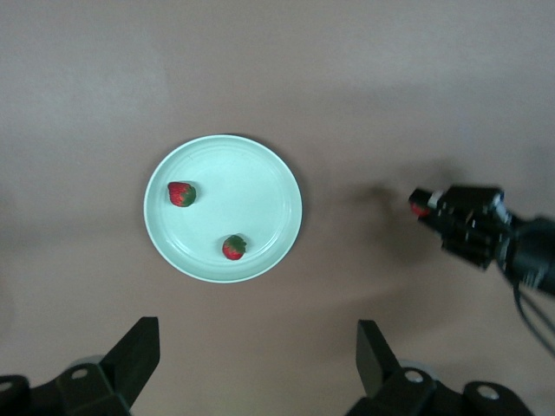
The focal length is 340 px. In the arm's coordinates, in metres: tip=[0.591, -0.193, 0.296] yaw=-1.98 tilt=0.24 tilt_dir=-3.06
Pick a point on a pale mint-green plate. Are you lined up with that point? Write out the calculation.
Pale mint-green plate: at (247, 190)
Spot straight below the gripper: (246, 194)
Offset right in the image ≈ 0.002 m
Offset up in the image ≈ 0.006 m
Image right, in the arm's axes = (cos(yaw), sin(yaw)) = (cos(-1.98), sin(-1.98)) = (-0.398, -0.917)
Image up, in the arm's axes = (-sin(yaw), cos(yaw)) = (0.917, -0.398)
Move = offset right × image right + offset up × image up = 0.002 × (-0.398, -0.917) + 0.006 × (0.917, -0.398) = (0.005, -0.004) m
Goal = tip + move = (0.591, -0.193) + (0.005, -0.004) = (0.596, -0.197) m
Distance to move = √(0.005² + (-0.004)²) = 0.006 m
Lined up (within 0.02 m)? 0.006 < 0.02, so yes
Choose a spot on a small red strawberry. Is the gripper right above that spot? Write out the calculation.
Small red strawberry: at (182, 191)
Spot straight below the gripper: (246, 194)
Offset right in the image ≈ -0.078 m
Offset up in the image ≈ 0.015 m
Image right, in the arm's axes = (cos(yaw), sin(yaw)) = (cos(-1.98), sin(-1.98)) = (-0.398, -0.917)
Image up, in the arm's axes = (-sin(yaw), cos(yaw)) = (0.917, -0.398)
Move = offset right × image right + offset up × image up = -0.078 × (-0.398, -0.917) + 0.015 × (0.917, -0.398) = (0.045, 0.066) m
Goal = tip + move = (0.591, -0.193) + (0.045, 0.066) = (0.636, -0.127) m
Distance to move = √(0.045² + 0.066²) = 0.080 m
Lined up (within 0.02 m)? 0.080 ≥ 0.02, so no
